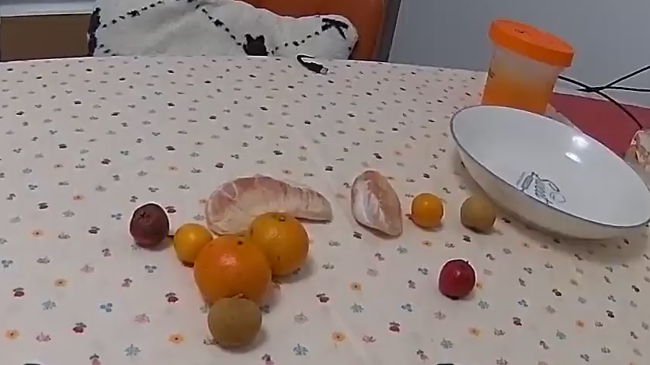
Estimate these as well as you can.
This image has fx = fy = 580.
(1) Suppose the small red fruit seen at <457, 279> and the brown round fruit seen at <232, 318> swapped positions. From the camera's view, which side of the brown round fruit seen at <232, 318> would the small red fruit seen at <457, 279> sit on, right or left?
Solution: left
(2) If the small red fruit seen at <457, 279>'s image x-coordinate (increasing rightward) were mistakenly reported using the brown round fruit seen at <232, 318>'s, would the value be too small or too large?
Solution: too small
